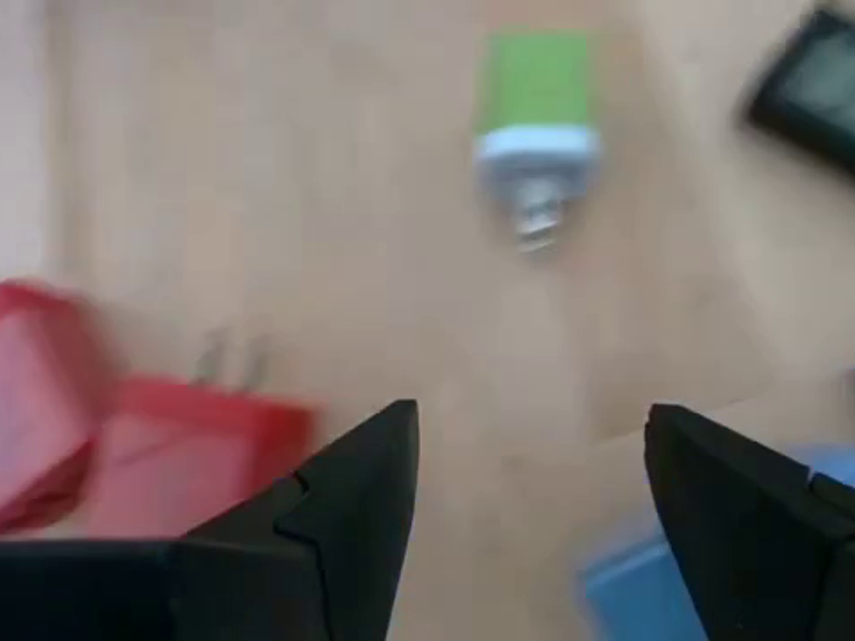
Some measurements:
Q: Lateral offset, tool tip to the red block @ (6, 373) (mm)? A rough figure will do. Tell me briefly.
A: Looks like 130mm to the left.
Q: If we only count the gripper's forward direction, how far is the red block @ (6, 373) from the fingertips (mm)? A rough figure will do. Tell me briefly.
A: 35mm or so.
